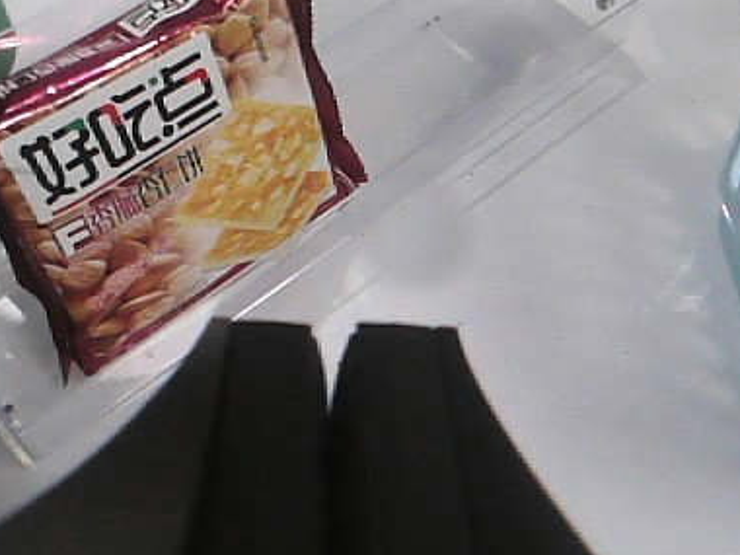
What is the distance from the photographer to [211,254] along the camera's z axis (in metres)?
0.376

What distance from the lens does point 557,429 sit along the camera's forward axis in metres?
0.388

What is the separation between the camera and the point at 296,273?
0.417 m

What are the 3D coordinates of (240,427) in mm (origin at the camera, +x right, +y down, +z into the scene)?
(-12, 14, 93)

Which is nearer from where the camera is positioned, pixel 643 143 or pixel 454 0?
pixel 643 143

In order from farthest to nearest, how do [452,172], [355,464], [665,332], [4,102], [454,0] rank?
1. [454,0]
2. [452,172]
3. [665,332]
4. [4,102]
5. [355,464]

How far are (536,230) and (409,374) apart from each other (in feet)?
1.103

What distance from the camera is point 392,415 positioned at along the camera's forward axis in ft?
0.319

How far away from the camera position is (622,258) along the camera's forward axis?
0.426 meters

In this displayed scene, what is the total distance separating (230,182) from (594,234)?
0.555 ft

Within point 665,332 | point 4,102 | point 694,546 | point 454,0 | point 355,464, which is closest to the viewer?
point 355,464

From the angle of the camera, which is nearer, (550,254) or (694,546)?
(694,546)

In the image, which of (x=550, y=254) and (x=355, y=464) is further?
(x=550, y=254)

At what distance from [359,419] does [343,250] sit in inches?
12.99

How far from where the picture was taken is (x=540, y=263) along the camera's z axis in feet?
1.391

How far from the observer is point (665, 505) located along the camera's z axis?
14.74 inches

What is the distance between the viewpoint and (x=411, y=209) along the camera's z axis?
437 mm

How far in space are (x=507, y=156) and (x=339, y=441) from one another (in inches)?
14.56

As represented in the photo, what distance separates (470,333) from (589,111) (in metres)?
0.137

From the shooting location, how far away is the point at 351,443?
9.3cm

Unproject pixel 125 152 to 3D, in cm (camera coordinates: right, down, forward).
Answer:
(-8.4, -4.3, 32.4)

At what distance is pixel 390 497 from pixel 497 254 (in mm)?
347

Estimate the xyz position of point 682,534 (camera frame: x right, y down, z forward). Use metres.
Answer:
(0.114, 0.093, 0.369)
